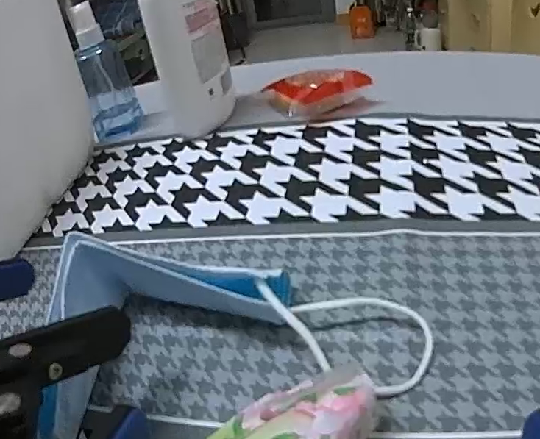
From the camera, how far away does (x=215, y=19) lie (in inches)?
12.76

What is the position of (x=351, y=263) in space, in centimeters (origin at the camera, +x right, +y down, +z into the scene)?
(3.6, 2.0, 19.9)

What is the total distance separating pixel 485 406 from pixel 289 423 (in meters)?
0.07

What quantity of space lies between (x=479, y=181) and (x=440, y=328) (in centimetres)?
10.8

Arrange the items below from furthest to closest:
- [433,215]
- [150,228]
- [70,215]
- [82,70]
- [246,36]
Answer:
[246,36], [82,70], [70,215], [150,228], [433,215]

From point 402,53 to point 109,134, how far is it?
29.1cm

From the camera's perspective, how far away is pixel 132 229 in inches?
10.29

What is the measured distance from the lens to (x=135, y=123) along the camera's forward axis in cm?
39.0

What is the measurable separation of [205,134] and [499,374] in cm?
27.0

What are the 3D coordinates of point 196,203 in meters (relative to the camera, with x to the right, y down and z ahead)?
(-0.044, -0.010, 0.267)

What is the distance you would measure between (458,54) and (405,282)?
32.2cm

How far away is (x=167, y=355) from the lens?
0.18 m

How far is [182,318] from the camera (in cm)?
19.4

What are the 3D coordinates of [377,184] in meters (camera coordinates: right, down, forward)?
(0.059, -0.020, 0.245)

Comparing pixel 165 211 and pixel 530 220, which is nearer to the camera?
pixel 530 220

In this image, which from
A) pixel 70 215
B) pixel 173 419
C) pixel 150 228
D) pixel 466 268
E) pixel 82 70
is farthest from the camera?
pixel 82 70

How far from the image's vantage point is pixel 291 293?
0.19 meters

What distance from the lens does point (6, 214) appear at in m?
0.26

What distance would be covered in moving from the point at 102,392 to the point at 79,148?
0.740 feet

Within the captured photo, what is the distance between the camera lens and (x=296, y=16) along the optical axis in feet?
11.97

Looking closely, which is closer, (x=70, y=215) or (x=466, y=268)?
(x=466, y=268)

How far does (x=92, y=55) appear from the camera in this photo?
1.132ft
